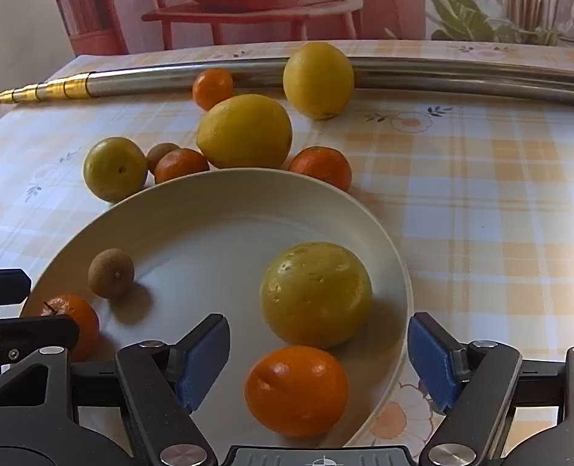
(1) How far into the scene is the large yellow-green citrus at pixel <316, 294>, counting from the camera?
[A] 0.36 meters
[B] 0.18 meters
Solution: B
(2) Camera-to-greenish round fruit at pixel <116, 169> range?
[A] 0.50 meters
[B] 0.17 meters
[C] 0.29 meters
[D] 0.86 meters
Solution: C
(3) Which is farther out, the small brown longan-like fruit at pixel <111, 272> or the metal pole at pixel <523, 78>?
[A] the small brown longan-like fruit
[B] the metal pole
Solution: B
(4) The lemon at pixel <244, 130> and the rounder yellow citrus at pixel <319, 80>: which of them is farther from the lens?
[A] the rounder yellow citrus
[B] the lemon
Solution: A
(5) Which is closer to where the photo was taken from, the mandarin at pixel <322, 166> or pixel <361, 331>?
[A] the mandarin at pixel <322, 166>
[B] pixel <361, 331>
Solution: B
